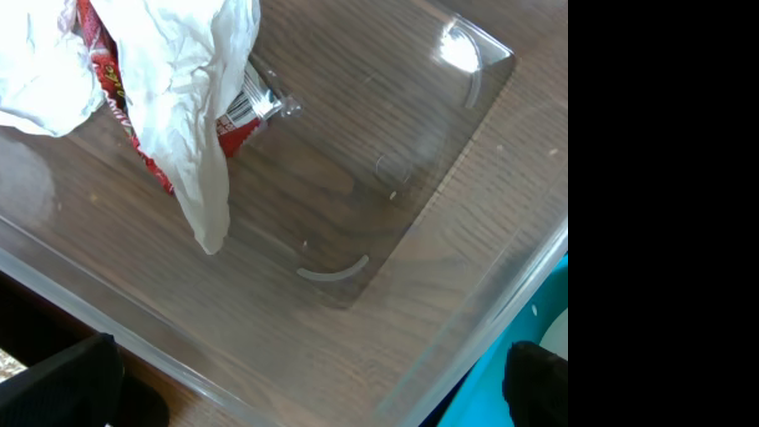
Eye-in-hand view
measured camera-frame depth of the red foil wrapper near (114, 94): 0.180 m
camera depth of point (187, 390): 0.241 m
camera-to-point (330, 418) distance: 0.231 m
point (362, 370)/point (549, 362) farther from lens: point (362, 370)
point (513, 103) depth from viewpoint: 0.191 m
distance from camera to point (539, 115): 0.190 m
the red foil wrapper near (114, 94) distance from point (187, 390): 0.167 m
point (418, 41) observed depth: 0.192 m
